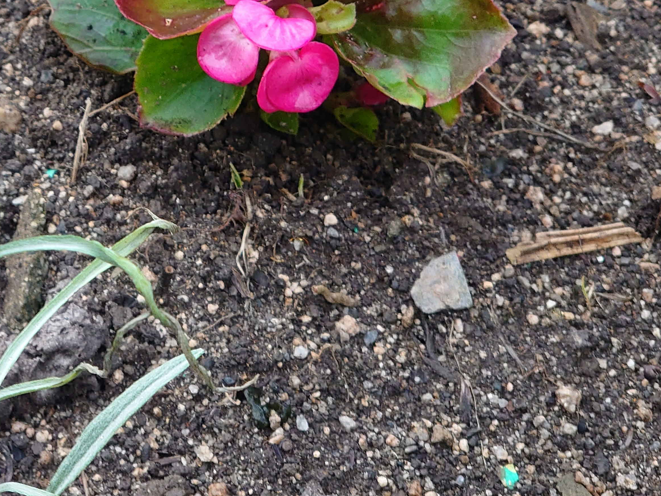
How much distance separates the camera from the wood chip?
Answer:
Maybe 59.0 centimetres.
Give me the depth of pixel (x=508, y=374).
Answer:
Pixel (x=508, y=374) sits about 55.7 centimetres away.
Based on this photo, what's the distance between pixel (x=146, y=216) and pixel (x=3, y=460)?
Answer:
roughly 11.2 centimetres
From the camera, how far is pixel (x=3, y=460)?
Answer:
Looks like 52.8 centimetres.
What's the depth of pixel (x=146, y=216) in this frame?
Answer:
Around 58.7 centimetres.
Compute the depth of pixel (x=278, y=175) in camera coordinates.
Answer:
Depth: 59.8 centimetres.
